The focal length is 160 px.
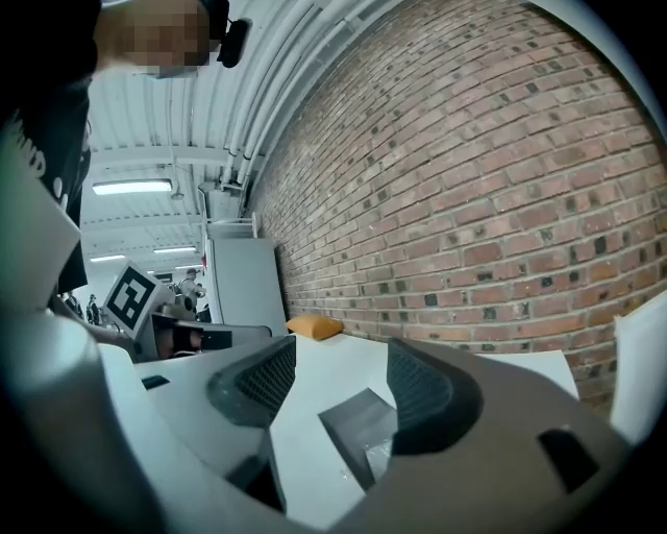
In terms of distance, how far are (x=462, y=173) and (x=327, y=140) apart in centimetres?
74.0

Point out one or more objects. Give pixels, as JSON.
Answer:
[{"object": "package", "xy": [380, 455]}, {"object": "container", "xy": [354, 417]}]

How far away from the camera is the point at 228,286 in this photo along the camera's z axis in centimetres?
101.2

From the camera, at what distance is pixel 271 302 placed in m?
1.204

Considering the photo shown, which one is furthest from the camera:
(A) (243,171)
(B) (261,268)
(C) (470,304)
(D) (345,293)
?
(A) (243,171)

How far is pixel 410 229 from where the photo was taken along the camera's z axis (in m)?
0.502

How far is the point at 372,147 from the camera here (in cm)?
56.6

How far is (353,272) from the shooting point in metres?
0.721

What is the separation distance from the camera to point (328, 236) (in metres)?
0.836

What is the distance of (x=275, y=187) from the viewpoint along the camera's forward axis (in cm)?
137.7

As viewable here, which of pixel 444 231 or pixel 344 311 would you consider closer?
pixel 444 231

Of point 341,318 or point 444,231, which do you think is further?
point 341,318

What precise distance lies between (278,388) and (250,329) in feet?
0.334

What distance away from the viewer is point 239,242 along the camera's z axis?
3.692ft

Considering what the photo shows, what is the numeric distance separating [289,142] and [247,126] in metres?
0.618

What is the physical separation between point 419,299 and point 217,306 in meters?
1.241

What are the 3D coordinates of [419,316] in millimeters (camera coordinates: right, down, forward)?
(280, 192, 499)

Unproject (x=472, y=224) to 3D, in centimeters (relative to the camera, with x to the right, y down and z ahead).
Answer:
(37.2, -10.3, 35.5)
